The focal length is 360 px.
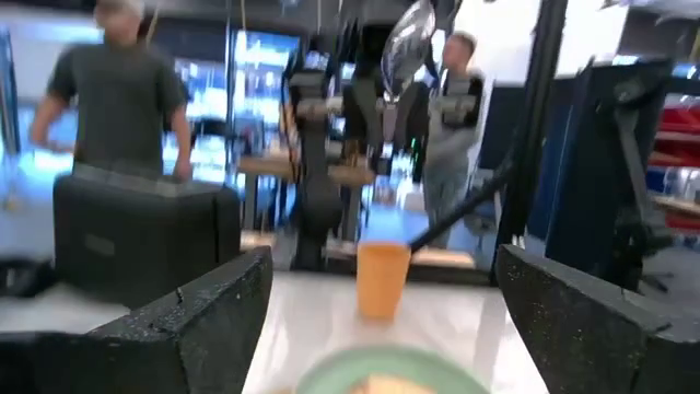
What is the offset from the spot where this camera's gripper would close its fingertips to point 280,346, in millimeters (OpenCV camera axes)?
(-102, 164, 334)

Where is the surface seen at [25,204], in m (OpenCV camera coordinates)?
(-3.088, 0.036, 3.299)

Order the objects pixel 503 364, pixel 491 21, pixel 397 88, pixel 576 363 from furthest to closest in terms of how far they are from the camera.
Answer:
1. pixel 491 21
2. pixel 503 364
3. pixel 397 88
4. pixel 576 363

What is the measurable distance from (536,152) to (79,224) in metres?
0.71

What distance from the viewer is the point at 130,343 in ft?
0.16

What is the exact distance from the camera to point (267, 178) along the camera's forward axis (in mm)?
1957

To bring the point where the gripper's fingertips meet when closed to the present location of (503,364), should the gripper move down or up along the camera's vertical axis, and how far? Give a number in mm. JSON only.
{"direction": "down", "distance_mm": 194}

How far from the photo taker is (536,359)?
8.8 cm

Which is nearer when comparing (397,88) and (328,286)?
(397,88)

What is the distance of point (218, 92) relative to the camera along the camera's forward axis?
4.29 metres

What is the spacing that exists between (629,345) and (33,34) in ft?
18.98

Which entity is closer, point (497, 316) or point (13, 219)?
point (497, 316)

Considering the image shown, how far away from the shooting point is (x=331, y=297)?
579mm

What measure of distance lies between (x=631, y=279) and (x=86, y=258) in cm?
92.7

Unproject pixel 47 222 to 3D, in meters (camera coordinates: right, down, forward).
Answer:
(-2.575, 0.188, 2.947)

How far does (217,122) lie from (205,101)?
58.2 centimetres

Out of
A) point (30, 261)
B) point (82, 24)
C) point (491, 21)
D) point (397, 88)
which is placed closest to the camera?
point (397, 88)

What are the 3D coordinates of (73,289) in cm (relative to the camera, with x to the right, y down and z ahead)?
(-40.2, 12.8, 50.3)

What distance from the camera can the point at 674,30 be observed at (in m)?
3.40

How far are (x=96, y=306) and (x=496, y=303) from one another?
615 millimetres

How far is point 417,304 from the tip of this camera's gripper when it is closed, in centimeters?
50.9

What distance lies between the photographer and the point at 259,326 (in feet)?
0.31

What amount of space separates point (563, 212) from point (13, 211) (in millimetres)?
4717

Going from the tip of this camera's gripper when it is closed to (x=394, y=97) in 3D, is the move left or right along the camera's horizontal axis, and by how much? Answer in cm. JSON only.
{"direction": "right", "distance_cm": 2.8}

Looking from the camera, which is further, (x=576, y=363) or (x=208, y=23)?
(x=208, y=23)

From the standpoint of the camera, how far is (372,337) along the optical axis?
482mm

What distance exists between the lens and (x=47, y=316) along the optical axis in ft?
1.44
